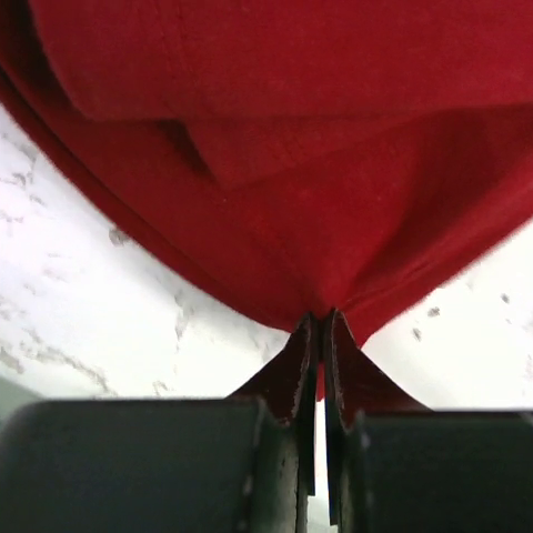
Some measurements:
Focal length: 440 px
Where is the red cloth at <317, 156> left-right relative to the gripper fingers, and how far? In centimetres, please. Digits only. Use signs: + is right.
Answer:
-0.1
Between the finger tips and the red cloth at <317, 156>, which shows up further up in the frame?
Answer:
the red cloth at <317, 156>
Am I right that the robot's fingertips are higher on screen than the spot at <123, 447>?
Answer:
yes
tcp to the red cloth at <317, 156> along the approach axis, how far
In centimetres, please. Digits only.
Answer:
2.2
